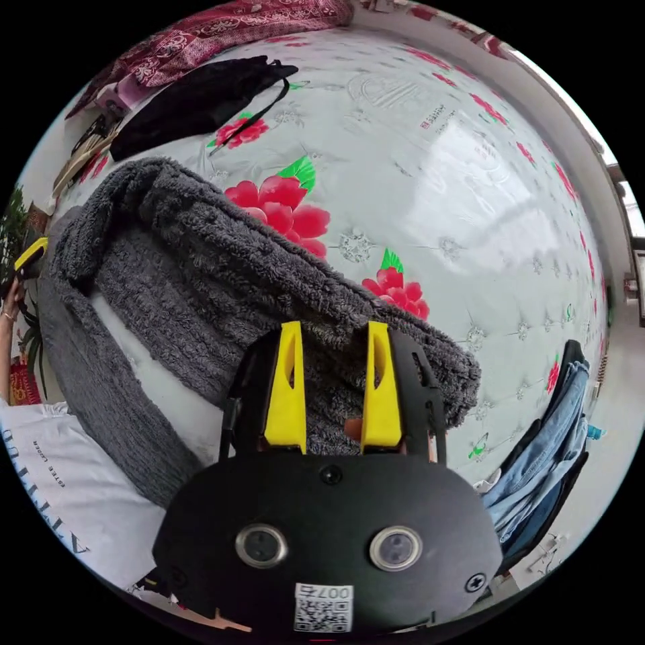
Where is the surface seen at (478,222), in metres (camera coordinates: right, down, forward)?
(0.224, -0.156, 0.190)

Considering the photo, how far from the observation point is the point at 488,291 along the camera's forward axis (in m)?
0.20

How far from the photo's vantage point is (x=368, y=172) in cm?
18.2

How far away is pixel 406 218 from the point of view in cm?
18.9

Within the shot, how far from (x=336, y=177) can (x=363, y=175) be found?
0.03m

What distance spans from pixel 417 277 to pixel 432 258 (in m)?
0.03

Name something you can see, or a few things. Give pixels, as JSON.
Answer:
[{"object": "pants", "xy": [168, 269]}]

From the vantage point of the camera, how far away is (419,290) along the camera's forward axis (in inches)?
7.73

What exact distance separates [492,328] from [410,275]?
15.3 centimetres

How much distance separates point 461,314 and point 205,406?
1.145 feet

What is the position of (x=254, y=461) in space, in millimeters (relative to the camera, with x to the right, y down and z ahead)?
(-22, 41, 48)

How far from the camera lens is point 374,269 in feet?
0.64

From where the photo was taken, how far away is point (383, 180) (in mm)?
183

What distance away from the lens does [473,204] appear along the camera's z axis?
187mm

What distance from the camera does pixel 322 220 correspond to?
0.615 feet
